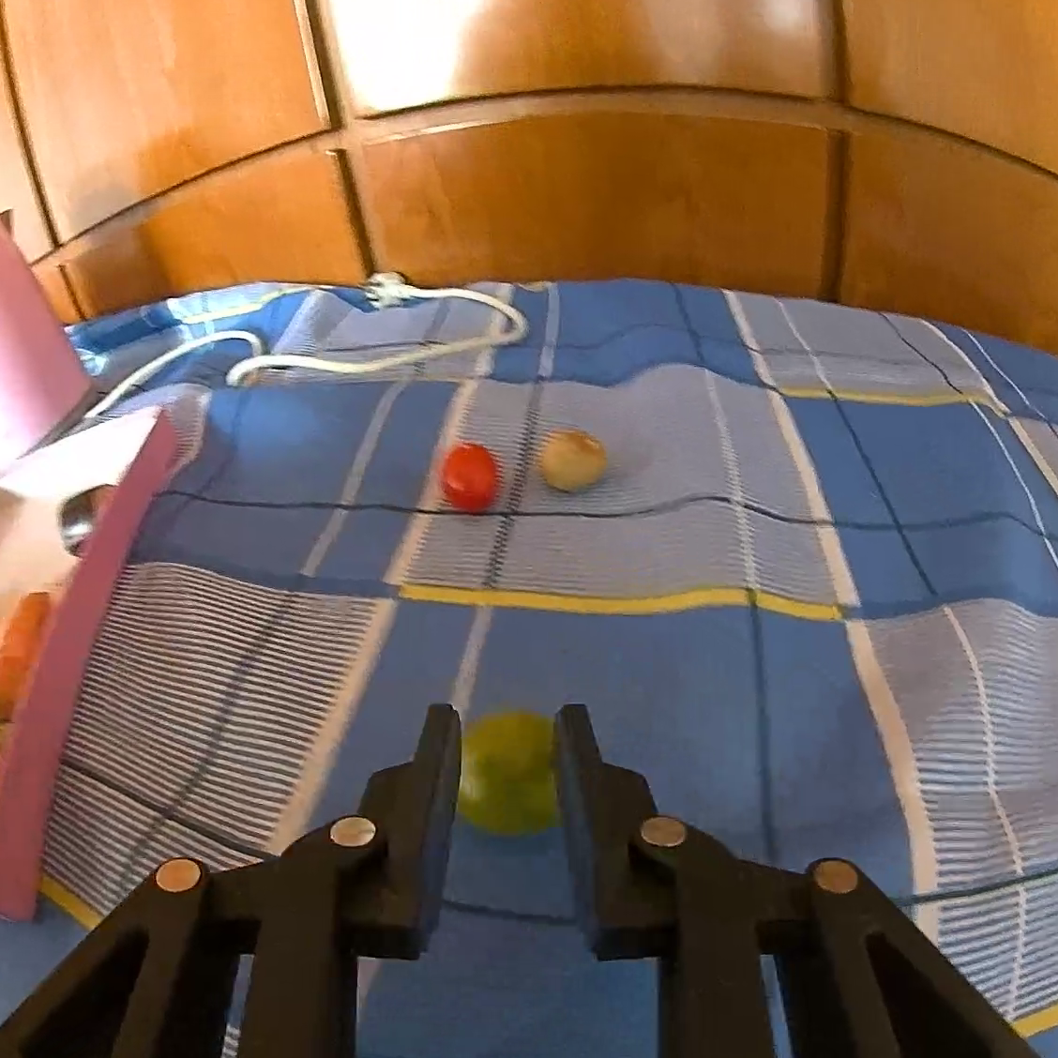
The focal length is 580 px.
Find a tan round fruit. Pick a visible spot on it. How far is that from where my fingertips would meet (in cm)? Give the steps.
Where the fingertips would meet: pixel (508, 724), depth ≈ 12.9 cm
Tan round fruit: pixel (572, 461), depth ≈ 23.0 cm
Forward = object depth − fingertip depth = 23.0 − 12.9 = 10.1 cm
Right of the fingertips ≈ 2.7 cm
Down from the fingertips ≈ -7.9 cm
Straight-line distance = √(forward² + right² + down²) = √(10.1² + 2.7² + (-7.9)²) = 13.1 cm
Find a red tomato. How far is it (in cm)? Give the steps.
Pixel: (469, 476)
Edges: (463, 511), (477, 443)
Span in pixels = √((477 − 463)² + (511 − 443)²) = 69 px
Real span ≈ 2.9 cm
Depth = focal length × real span ÷ span in pixels = 580 × 2.9 ÷ 69 = 24.4 cm
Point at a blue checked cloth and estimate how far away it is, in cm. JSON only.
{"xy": [847, 663], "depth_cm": 16.1}
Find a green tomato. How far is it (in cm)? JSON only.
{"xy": [509, 780], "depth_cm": 12.7}
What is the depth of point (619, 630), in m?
0.185
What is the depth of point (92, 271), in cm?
44.6
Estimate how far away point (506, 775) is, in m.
0.127
